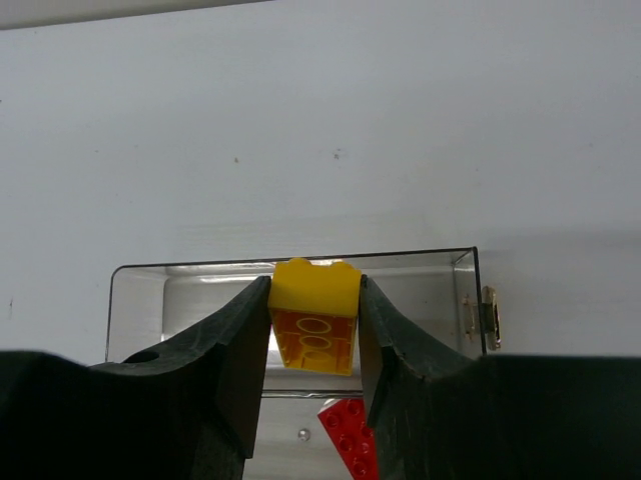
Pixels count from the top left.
At what distance from the camera does the spot at x=271, y=180 appear? Tell me briefly.
About 31.1 cm.

Say the depth of the spot at x=345, y=350. Tell me briefly.
Looks like 15.6 cm.

Where in the image do you see the yellow lego, and how far from the camera (in centimetres)?
x=312, y=310, 13.2 cm

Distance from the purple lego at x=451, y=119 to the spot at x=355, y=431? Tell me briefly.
The camera can't see the purple lego from here.

Does the photo show a red lego?
Yes

